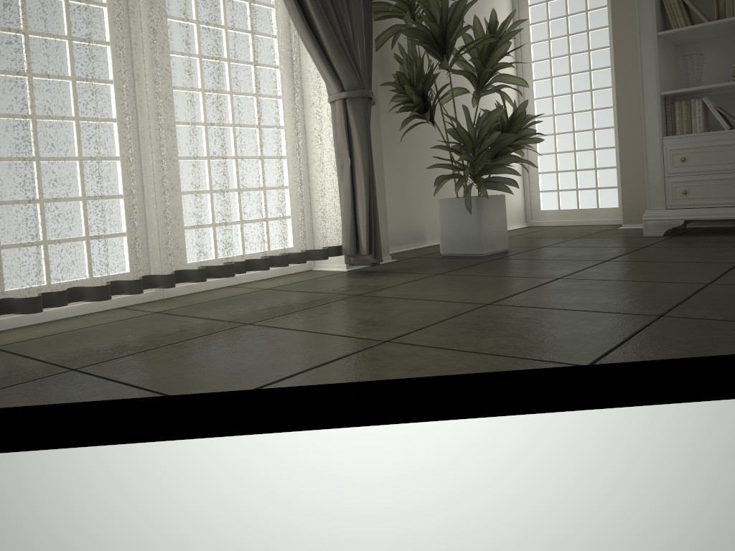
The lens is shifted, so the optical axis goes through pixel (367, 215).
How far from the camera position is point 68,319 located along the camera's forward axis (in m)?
2.57

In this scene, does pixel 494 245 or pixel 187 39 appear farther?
pixel 494 245

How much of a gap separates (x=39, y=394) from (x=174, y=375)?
31 cm

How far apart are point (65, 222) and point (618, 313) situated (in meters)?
1.96

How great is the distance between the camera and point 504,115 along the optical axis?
3969 millimetres

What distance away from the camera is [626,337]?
5.48 feet

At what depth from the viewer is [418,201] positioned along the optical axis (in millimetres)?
4609

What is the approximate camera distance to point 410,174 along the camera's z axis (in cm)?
455

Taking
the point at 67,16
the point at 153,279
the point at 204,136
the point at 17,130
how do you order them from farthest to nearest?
1. the point at 204,136
2. the point at 153,279
3. the point at 67,16
4. the point at 17,130

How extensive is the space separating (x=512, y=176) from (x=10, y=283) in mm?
4401

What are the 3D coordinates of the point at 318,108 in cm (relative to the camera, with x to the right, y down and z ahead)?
(-25, -55, 327)

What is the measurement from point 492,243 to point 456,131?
75 cm

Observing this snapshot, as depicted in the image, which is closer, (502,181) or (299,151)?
(299,151)

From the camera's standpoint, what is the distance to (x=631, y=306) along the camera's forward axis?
2052mm

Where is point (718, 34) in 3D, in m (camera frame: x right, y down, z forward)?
(2.35, -1.21, 4.24)

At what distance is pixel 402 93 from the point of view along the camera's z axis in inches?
155

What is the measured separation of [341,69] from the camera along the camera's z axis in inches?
124

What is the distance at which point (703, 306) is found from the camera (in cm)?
198

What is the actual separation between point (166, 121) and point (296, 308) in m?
0.98

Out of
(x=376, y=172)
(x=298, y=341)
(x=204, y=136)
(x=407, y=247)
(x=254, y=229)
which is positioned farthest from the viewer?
(x=407, y=247)

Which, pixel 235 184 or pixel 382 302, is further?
pixel 235 184

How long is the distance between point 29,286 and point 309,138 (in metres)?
1.54

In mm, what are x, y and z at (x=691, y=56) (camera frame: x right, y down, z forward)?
(2131, -1048, 4168)
